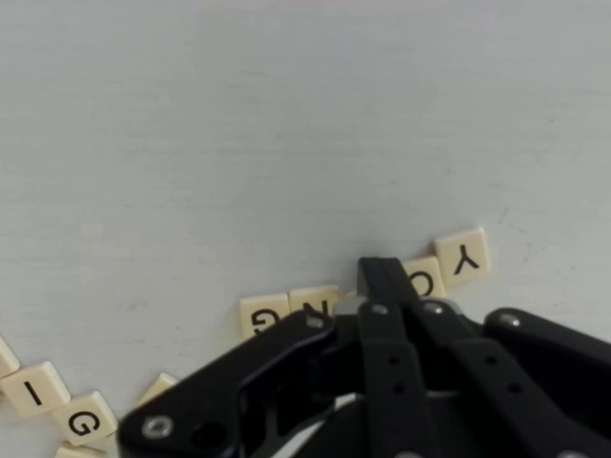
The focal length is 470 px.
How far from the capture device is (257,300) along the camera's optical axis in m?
0.173

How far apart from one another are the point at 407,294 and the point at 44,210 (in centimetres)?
12.2

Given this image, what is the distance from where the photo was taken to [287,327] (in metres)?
0.117

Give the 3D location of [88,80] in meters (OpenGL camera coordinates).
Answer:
(-0.068, 0.046, -0.145)

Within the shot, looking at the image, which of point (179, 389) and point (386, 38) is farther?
point (386, 38)

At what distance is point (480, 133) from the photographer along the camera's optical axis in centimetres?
16.3

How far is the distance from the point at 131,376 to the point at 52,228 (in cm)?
6.4

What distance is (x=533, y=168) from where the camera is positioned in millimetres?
169

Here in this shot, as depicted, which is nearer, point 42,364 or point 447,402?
point 447,402

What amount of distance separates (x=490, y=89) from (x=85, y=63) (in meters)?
0.131

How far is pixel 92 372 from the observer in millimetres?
177

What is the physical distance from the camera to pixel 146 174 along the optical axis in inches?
6.15

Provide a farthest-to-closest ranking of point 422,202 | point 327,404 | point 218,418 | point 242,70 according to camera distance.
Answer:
point 422,202, point 242,70, point 327,404, point 218,418

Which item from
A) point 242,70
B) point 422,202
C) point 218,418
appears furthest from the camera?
point 422,202

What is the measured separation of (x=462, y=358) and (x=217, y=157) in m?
0.099

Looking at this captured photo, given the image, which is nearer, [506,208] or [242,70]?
[242,70]

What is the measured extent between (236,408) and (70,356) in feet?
0.367

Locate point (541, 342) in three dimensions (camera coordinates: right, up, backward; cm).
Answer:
(5.6, -2.7, -11.2)

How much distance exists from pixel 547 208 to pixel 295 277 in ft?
0.316

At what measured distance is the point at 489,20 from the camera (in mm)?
151

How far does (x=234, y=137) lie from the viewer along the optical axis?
0.155m

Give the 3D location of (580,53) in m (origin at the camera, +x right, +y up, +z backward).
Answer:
(0.091, 0.058, -0.157)

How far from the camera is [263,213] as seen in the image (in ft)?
0.539
